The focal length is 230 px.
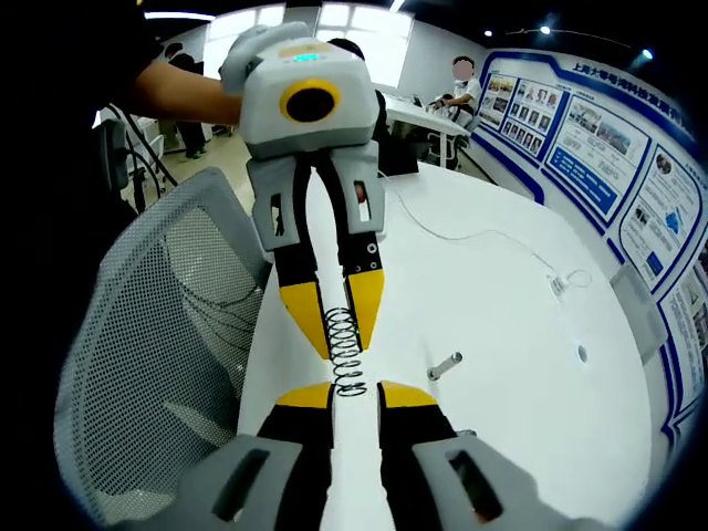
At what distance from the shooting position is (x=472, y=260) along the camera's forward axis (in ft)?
1.332

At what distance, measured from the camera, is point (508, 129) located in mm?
2415

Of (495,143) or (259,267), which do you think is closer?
(259,267)

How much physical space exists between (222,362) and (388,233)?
337mm

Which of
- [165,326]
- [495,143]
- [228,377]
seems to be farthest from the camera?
[495,143]

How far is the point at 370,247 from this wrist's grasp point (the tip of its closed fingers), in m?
0.078

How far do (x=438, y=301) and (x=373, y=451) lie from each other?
0.225 meters

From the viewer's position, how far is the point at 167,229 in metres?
0.180

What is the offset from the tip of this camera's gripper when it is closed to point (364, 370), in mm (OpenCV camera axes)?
(3, 45, 120)

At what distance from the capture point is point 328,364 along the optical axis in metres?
0.243

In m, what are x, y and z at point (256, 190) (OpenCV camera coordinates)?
(-0.062, -0.051, 0.126)

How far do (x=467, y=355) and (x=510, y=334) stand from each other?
0.336ft

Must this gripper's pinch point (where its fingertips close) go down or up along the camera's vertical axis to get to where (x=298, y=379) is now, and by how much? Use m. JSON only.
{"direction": "down", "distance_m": 0.051}

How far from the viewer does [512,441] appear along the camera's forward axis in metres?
0.191

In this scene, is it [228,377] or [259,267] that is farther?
[259,267]

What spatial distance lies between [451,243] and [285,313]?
13.00 inches

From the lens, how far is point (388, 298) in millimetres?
318

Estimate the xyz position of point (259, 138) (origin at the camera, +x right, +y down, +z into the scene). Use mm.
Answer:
(-53, -73, 102)

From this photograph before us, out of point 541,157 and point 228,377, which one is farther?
point 541,157

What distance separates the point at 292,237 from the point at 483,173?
4.098 metres

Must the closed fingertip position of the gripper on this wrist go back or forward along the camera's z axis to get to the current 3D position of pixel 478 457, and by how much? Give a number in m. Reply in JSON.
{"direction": "back", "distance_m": 0.084}

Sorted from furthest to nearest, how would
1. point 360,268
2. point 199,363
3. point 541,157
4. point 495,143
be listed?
point 495,143 → point 541,157 → point 199,363 → point 360,268

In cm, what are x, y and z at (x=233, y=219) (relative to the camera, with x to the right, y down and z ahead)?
(-16.1, -7.1, 26.8)

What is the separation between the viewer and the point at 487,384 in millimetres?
248

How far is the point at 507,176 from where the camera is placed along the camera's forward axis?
8.616 ft

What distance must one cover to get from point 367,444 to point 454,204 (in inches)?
21.87

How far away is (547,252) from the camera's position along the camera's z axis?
1.666 feet
